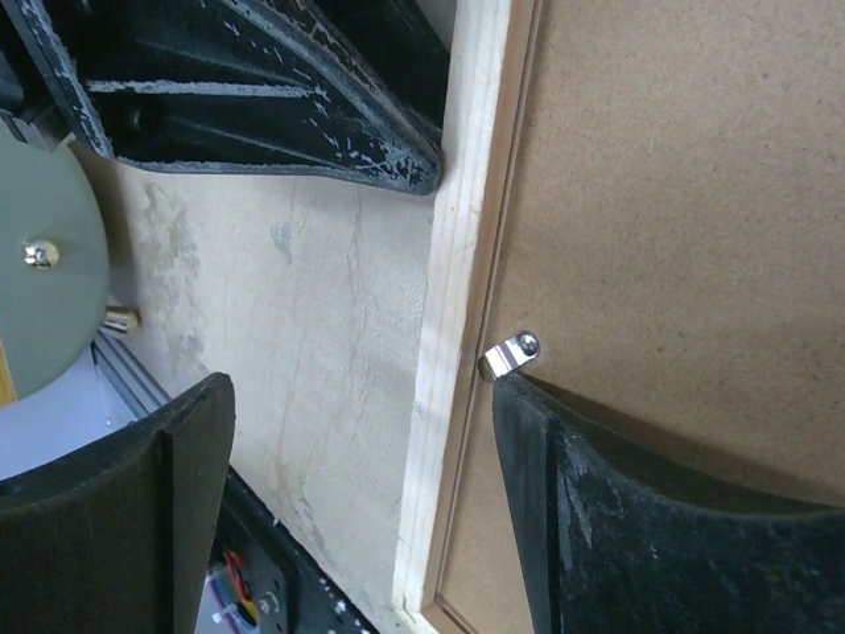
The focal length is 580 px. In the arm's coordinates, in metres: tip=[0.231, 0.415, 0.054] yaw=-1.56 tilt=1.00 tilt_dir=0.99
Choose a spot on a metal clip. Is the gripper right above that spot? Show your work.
Metal clip: at (508, 355)
Going straight down, the gripper lands at: (425, 361)
Gap right in the picture ≈ 0.022 m
Gap up in the picture ≈ 0.009 m
Picture right, in the arm's axes = (cos(yaw), sin(yaw)) = (cos(-1.56), sin(-1.56)) = (0.011, -1.000)
Picture up, in the arm's axes = (-sin(yaw), cos(yaw)) = (1.000, 0.011)
Move = gap right · picture right + gap up · picture up = 0.022 · (0.011, -1.000) + 0.009 · (1.000, 0.011) = (0.009, -0.022) m
Goal = tip + move = (0.231, 0.415) + (0.009, -0.022) = (0.240, 0.393) m
Distance to move = √(0.009² + (-0.022)²) = 0.024 m
Lined up (within 0.02 m)? 0.024 ≥ 0.02, so no
